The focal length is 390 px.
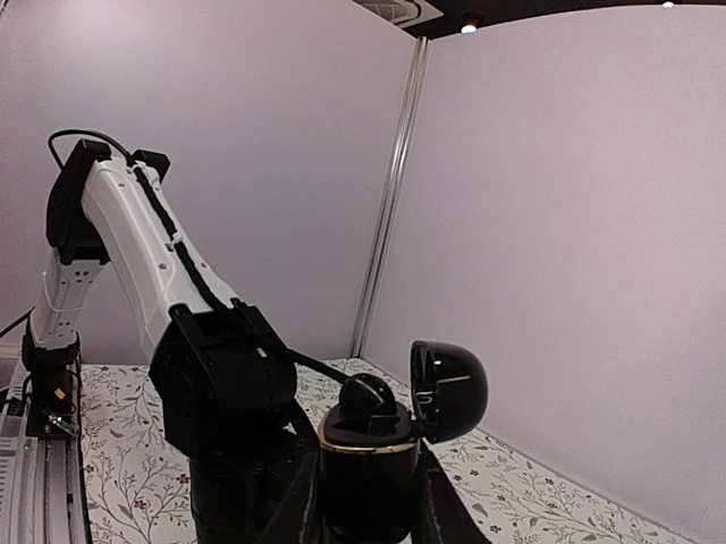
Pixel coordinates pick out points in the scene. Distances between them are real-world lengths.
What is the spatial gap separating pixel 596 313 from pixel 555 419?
0.707 feet

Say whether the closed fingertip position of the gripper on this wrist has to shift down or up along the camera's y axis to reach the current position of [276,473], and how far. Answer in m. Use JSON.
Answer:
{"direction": "down", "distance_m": 0.056}

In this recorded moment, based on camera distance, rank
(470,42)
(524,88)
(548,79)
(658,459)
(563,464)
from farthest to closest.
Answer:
(470,42) → (524,88) → (548,79) → (563,464) → (658,459)

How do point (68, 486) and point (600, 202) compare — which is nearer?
point (68, 486)

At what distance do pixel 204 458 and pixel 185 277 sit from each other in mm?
111

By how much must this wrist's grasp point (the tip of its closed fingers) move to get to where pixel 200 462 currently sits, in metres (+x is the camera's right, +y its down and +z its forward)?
(-0.093, 0.056, 0.092)

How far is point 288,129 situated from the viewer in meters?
0.826

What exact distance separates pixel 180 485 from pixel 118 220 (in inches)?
13.98

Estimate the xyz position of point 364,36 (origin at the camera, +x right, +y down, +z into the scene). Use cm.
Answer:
(0.1, -60.4, 87.6)

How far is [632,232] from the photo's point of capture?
0.563 m

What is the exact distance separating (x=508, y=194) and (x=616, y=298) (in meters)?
0.315

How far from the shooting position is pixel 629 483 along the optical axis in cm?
49.8

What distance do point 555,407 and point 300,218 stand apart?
2.270 ft

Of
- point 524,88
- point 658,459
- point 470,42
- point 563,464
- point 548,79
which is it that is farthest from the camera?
point 470,42

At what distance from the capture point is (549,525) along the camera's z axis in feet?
1.448

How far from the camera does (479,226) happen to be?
2.698 feet

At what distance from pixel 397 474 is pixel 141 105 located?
787mm

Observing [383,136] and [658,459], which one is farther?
[383,136]

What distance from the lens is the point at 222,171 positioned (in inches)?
29.92

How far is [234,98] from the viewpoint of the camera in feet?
2.390

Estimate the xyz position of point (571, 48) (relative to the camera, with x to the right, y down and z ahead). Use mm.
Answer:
(442, -476, 652)

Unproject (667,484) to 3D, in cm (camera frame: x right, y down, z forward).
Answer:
(51.3, 36.2, 44.3)

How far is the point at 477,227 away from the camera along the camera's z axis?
82.9 cm

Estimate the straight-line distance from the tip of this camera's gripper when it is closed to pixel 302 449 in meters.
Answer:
0.135

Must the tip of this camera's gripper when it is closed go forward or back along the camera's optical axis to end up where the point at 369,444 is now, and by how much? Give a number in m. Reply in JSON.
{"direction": "back", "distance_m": 0.023}

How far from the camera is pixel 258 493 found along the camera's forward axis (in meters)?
0.184

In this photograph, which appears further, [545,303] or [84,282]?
[545,303]
